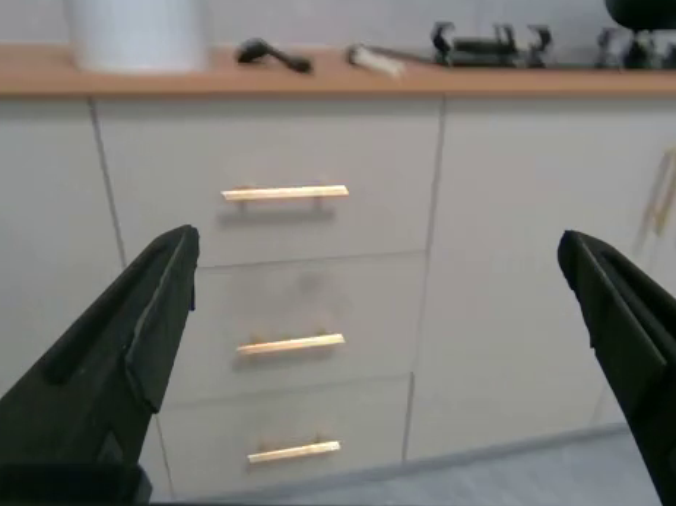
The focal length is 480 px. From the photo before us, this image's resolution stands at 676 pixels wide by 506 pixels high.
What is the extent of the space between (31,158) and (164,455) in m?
0.487

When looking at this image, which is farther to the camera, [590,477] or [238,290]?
[590,477]

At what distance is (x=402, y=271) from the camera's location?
0.694 m

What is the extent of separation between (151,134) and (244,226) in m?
0.150

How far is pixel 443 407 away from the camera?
2.816 ft

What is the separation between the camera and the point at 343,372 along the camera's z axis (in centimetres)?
76.0

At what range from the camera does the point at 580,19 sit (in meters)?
1.146

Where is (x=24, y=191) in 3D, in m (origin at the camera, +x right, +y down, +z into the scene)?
(-0.342, -0.067, 0.526)

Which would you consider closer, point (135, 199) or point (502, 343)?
point (135, 199)

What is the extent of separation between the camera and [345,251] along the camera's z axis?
0.655 meters

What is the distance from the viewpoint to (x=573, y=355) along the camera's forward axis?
869mm

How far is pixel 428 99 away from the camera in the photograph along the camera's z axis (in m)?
0.578

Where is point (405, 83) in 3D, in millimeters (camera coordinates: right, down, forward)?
(78, -197, 556)

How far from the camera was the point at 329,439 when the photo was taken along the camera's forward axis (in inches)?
32.56

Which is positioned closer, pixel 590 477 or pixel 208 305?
pixel 208 305

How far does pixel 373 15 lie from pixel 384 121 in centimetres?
57.9

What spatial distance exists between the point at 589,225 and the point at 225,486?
73.8 cm

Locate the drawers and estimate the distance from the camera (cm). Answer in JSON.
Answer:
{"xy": [291, 270], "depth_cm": 64.8}
